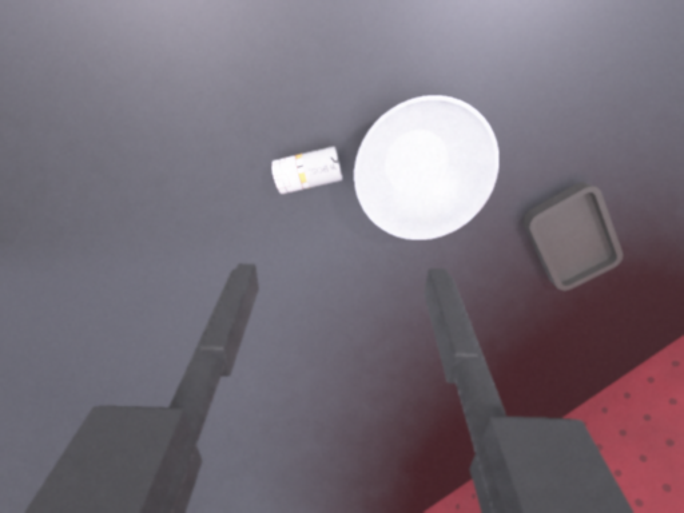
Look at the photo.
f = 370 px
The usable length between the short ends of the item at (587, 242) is 8.1 cm.
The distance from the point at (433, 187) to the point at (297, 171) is 11.5 cm.
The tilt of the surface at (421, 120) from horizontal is 43 degrees.
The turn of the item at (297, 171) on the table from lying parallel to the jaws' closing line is 14 degrees.
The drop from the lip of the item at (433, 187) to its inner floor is 3.5 cm.
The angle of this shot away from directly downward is 27 degrees.
